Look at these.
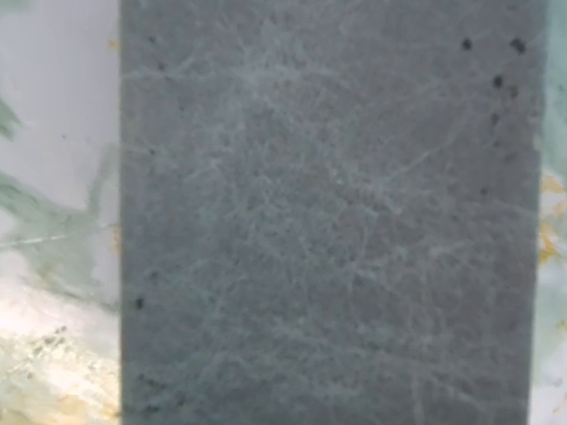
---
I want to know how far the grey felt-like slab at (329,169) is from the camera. 2.5 inches
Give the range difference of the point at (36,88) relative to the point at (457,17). 1.7 inches
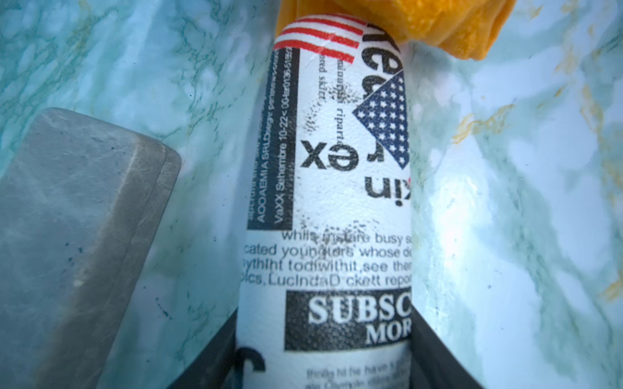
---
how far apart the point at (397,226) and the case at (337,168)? 1.1 inches
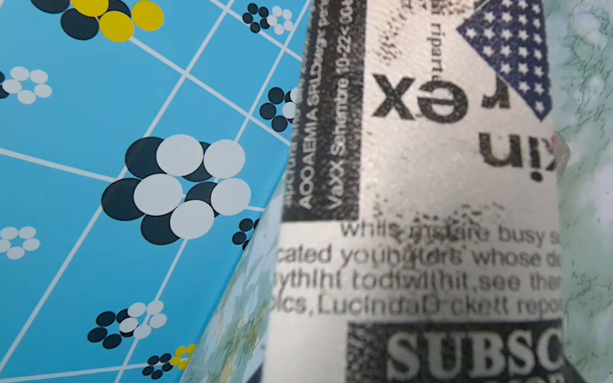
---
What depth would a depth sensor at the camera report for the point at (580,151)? 9.4 inches
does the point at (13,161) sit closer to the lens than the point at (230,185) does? yes
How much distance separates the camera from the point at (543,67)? 2.8 inches
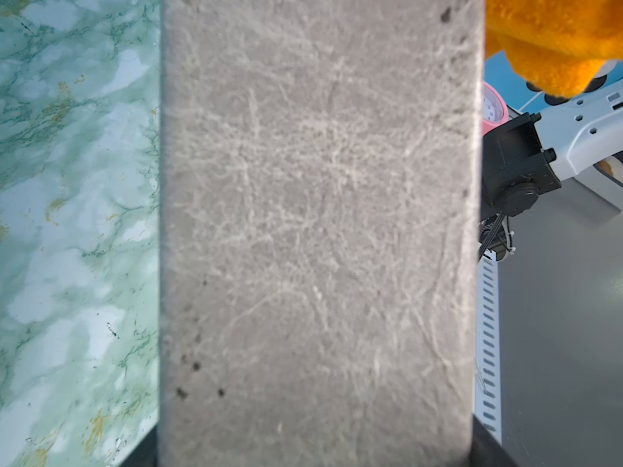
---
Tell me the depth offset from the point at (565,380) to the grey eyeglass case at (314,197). -15.8 inches
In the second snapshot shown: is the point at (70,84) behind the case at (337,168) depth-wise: yes
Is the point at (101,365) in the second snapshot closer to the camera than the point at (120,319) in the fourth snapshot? yes
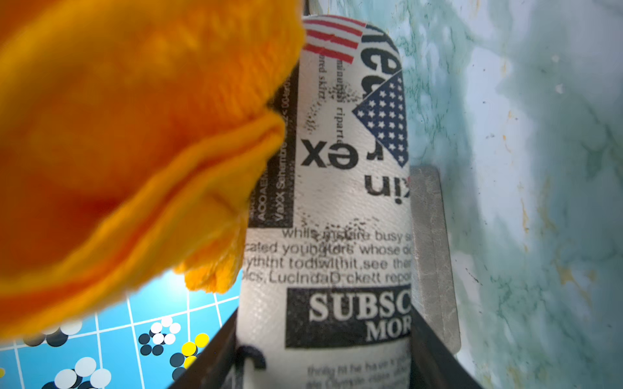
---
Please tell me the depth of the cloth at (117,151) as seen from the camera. 1.9 inches
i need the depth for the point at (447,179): 6.9 inches
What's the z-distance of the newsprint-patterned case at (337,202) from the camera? 2.7 inches
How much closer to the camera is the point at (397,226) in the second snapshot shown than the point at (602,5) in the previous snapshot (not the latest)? 1.0 inches
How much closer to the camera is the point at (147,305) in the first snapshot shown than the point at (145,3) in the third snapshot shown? 18.1 inches
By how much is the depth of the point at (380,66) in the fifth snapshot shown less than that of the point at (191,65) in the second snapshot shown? 2.9 inches
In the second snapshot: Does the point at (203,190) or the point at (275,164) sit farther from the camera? the point at (203,190)
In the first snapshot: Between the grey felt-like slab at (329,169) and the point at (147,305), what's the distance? 1.4 inches
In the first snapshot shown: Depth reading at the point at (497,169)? 2.5 inches
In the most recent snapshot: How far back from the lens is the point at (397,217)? 2.8 inches
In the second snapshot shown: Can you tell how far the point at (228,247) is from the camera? 5.0 inches
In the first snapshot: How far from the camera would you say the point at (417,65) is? 2.4 inches
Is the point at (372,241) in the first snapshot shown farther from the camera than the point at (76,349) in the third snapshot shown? no
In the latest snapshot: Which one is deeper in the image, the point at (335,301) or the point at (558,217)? the point at (558,217)
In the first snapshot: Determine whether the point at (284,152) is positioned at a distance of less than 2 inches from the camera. no
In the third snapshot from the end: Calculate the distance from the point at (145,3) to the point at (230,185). 10.2 inches
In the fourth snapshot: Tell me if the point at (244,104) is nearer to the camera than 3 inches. yes
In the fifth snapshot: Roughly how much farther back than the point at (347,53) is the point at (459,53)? 2.7 inches
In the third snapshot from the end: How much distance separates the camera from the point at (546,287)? 2.5 inches
